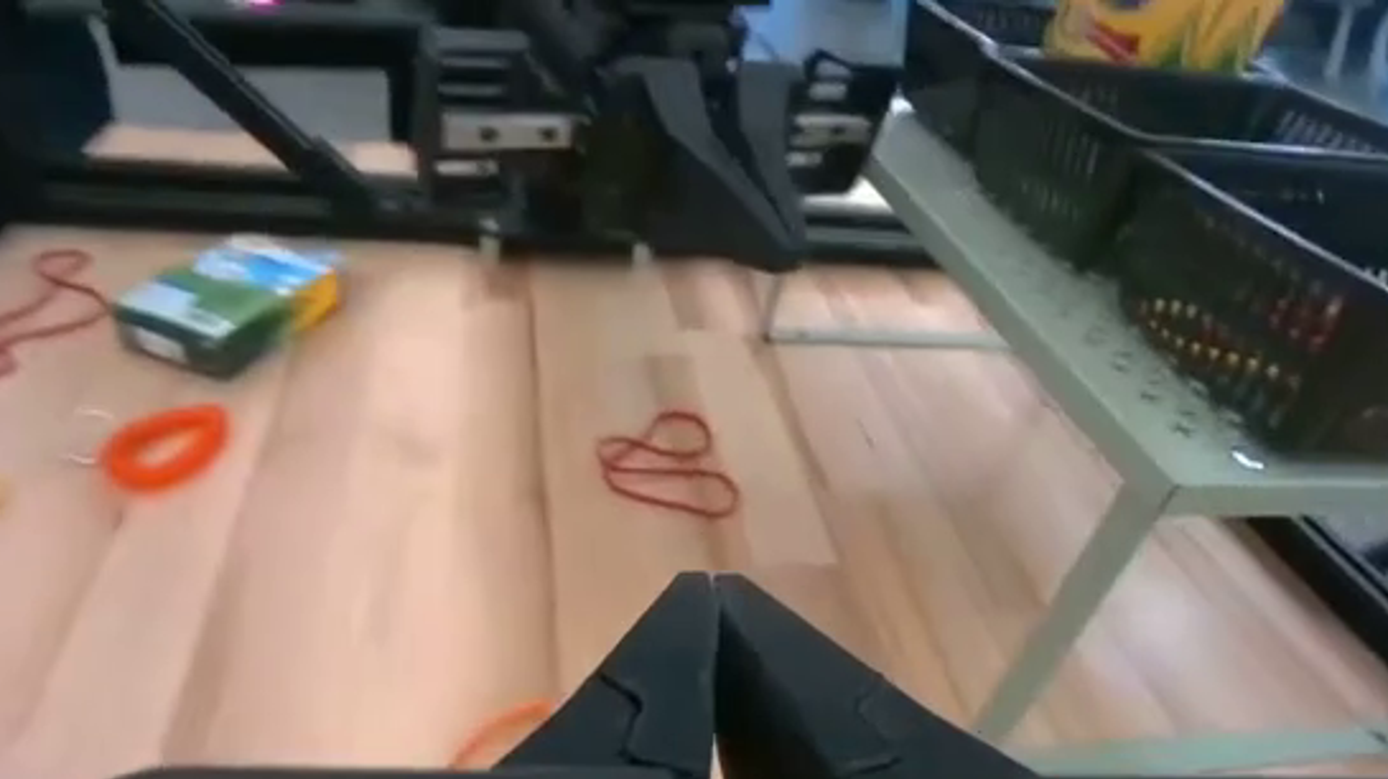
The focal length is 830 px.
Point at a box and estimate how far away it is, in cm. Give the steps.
Pixel: (220, 309)
Edges: (142, 353), (334, 253)
Apparent size = √((334 - 142)² + (353 - 253)²) = 216 px
Real size ≈ 12.2 cm
Depth = focal length · real size / apparent size = 830 · 12.2 / 216 = 46.9 cm
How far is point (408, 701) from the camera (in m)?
0.308
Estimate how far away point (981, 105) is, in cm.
36.1
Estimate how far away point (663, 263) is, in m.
0.608
